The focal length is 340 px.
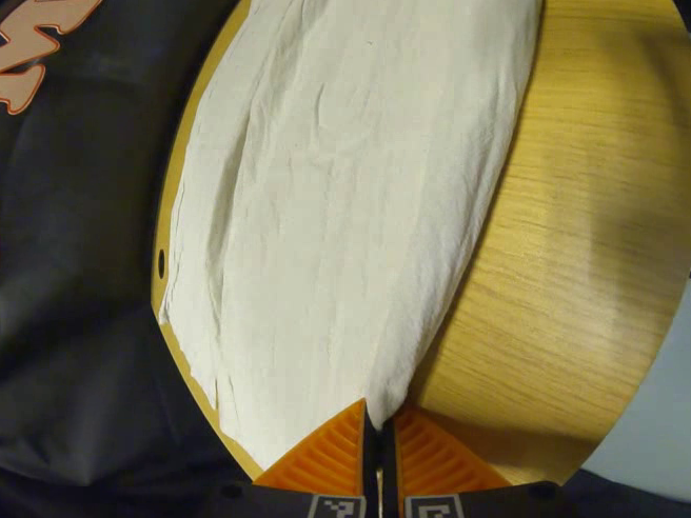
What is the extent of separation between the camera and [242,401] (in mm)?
256

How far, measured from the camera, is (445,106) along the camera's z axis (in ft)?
0.379

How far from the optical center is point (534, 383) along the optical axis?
0.092 meters

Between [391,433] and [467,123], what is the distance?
0.130 meters

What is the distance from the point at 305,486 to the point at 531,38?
0.186 meters

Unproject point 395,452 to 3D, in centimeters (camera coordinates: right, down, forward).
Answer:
(1.4, 7.2, 9.2)

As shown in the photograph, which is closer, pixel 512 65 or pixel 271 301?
pixel 512 65

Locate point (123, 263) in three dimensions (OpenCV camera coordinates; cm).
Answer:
(-46.8, 0.8, 59.9)

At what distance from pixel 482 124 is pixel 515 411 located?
0.116 metres

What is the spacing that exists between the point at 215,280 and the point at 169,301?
0.832 ft

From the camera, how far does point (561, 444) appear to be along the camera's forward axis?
80 mm

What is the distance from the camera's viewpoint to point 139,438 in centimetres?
57.4

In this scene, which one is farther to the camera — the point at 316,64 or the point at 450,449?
the point at 316,64

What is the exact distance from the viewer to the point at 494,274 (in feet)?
0.349

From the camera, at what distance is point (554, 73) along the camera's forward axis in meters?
0.084

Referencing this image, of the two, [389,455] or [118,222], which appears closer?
[389,455]

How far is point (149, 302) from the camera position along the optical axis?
2.188ft

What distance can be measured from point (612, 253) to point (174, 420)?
0.876m

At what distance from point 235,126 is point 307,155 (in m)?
0.125

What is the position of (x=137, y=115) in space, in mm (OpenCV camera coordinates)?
(-423, -320, 520)

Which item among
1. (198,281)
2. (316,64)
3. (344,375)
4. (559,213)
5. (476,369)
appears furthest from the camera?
(198,281)

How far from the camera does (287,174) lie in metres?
0.207

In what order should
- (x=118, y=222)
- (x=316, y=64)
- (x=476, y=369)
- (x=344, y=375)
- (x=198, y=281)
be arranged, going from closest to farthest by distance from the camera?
(x=476, y=369)
(x=344, y=375)
(x=316, y=64)
(x=198, y=281)
(x=118, y=222)
